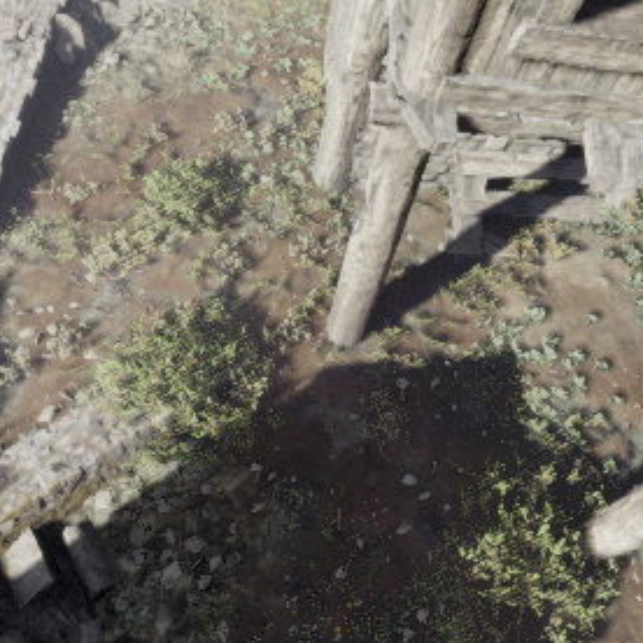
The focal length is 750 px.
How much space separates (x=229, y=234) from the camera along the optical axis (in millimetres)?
9960

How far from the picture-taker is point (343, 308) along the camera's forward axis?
8225 millimetres

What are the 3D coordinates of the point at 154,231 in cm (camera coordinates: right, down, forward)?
(-198, -119, 992)

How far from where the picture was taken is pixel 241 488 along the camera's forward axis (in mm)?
8423

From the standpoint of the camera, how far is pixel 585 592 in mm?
7051

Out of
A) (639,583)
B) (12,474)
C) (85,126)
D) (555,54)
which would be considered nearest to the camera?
(555,54)

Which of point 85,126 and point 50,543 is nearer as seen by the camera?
point 50,543

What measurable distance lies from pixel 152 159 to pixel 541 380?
608cm

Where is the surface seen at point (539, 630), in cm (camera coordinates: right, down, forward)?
(210, 284, 736)

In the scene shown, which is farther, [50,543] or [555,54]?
[50,543]

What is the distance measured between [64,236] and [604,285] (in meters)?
6.81

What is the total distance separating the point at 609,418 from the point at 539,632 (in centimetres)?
229

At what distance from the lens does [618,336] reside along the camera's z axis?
866 centimetres

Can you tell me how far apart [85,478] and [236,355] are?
185 cm

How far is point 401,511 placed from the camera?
315 inches

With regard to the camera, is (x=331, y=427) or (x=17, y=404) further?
(x=17, y=404)

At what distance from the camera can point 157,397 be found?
340 inches

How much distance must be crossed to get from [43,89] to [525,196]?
7156mm

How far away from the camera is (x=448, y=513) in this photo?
7887 millimetres

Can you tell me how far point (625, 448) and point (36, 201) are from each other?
803 cm

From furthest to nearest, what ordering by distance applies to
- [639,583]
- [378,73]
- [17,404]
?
[17,404] > [378,73] > [639,583]

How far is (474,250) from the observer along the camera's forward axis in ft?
30.6

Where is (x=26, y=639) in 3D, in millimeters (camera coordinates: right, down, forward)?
(-2459, 2696, 8030)
